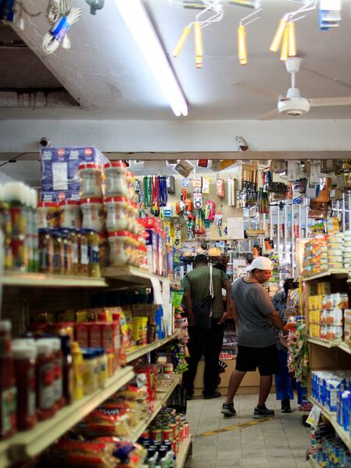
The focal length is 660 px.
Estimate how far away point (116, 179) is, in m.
3.40
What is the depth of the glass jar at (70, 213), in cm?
348.4
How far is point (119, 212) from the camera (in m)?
3.37
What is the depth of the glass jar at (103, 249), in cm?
336.7
